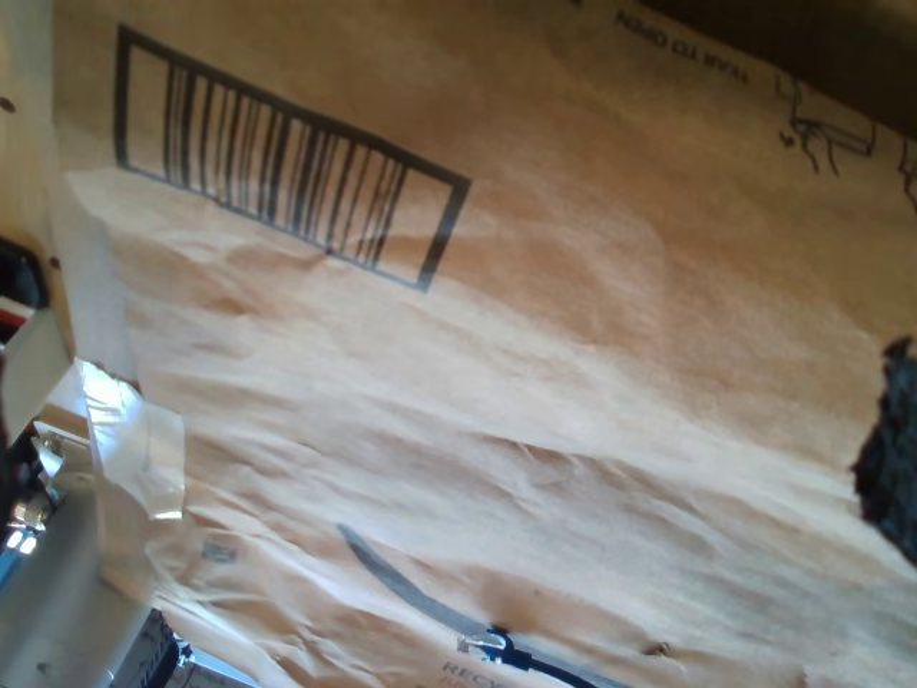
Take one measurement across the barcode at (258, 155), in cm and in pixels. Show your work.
Physical size ≈ 7.1 cm
Edge pixels: (115, 92), (449, 240)
Size in pixels = √((449 - 115)² + (240 - 92)²) = 365 px
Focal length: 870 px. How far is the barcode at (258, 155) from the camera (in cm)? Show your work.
Distance from the camera = focal length · physical size / size in pixels = 870 · 7.1 / 365 = 16.9 cm
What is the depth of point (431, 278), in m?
0.19
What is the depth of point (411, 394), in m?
0.27
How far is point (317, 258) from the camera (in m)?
0.20
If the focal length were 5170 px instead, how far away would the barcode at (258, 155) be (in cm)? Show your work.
Distance from the camera = focal length · physical size / size in pixels = 5170 · 7.1 / 365 = 100.6 cm
